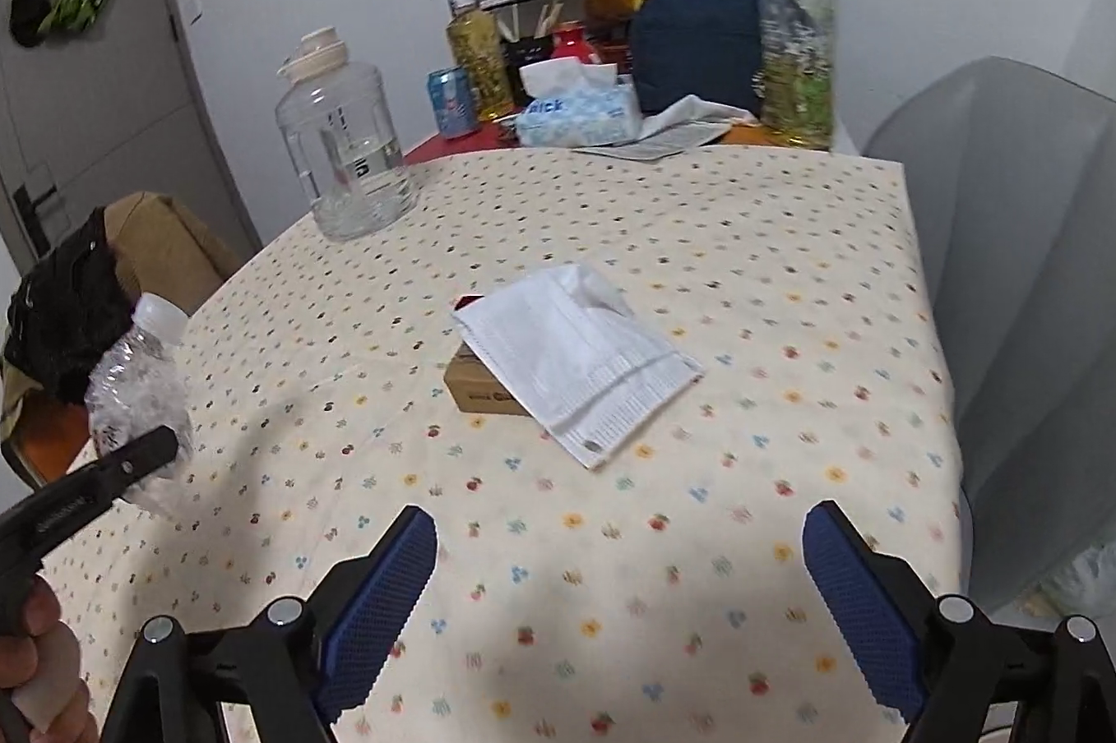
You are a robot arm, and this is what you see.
How wide is the white paper packet from the gripper's point of view (centimetres)? Round it. Leave out the unit.
9
distance from camera to the dark blue bag (centimetres)? Round it. Leave out the unit.
52
Depth of the tall bottle from the viewer (centimetres)? Round it. Leave out the unit.
43
What's the depth of the tissue pack in this frame (centimetres)? Round it. Leave out the unit.
52
Range to the white paper packet (centimetres)? Round it. Leave out the unit.
23
The small cardboard box is how far from the camera (centimetres)? Round it. Leave out the unit.
25
